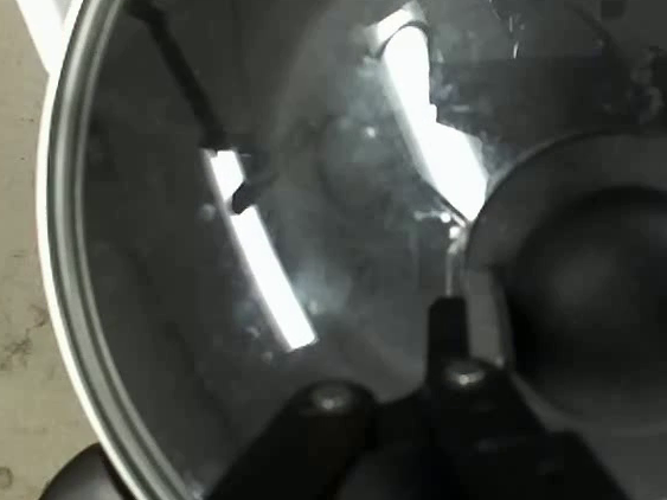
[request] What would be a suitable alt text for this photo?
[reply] A close-up from above of a glass lid with a black knob, bright light reflections and a dark gripper at the bottom.
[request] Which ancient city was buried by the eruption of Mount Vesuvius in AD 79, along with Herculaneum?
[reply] Pompeii
[request] is point <5, 341> further away than 800 mm from cam
Reply YES or NO.
[reply] YES
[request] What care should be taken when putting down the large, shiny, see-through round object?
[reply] Set it down gently
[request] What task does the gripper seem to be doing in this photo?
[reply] It seems to be reaching for the knob of a glass lid to grasp it.
